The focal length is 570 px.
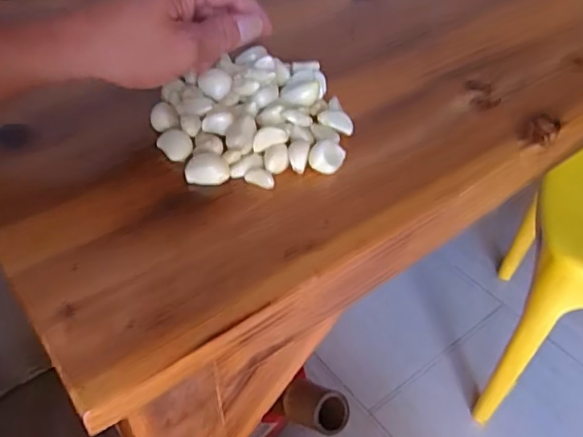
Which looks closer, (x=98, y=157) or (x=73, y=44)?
(x=73, y=44)

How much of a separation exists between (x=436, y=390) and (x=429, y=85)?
807mm

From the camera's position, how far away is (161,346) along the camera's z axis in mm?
289

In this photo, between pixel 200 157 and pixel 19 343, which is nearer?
pixel 200 157

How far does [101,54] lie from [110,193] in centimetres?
9.0

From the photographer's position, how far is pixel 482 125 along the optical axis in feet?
1.41

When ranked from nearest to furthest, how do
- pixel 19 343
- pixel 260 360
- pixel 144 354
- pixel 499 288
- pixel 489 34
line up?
pixel 144 354 < pixel 260 360 < pixel 489 34 < pixel 19 343 < pixel 499 288

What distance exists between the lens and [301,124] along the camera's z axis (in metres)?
0.41

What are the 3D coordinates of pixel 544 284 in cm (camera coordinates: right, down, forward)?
(35.7, 9.3, 80.9)

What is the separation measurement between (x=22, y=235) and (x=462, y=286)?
43.77 inches

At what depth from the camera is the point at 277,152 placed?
1.253 ft

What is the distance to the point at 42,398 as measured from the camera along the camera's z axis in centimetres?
109.8

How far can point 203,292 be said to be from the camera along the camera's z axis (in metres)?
0.32

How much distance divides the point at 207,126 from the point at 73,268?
0.14m

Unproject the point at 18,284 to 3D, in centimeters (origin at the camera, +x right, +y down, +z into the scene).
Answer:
(-15.2, 3.7, 32.0)

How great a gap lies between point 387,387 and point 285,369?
0.78 meters

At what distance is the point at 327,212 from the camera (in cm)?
36.1

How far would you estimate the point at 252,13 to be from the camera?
0.40 metres

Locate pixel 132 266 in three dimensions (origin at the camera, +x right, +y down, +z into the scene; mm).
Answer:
(-92, 28, 331)

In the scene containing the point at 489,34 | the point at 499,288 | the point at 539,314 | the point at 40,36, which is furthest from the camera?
the point at 499,288

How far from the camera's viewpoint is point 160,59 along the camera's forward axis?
1.148ft

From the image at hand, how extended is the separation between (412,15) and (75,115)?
13.38 inches

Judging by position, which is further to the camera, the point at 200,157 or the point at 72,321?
the point at 200,157
